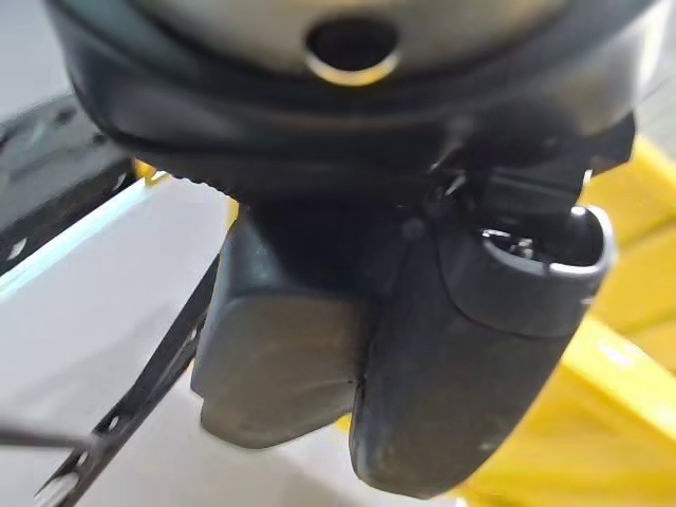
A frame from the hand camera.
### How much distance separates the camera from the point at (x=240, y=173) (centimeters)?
6.0 centimeters

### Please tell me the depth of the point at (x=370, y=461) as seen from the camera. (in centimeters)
8.9 centimeters

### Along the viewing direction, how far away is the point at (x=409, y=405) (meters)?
0.073 meters

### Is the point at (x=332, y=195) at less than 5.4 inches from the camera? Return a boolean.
true

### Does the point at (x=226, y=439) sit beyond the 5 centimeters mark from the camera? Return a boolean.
true

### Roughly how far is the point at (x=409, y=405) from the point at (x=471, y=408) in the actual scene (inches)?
0.5 inches

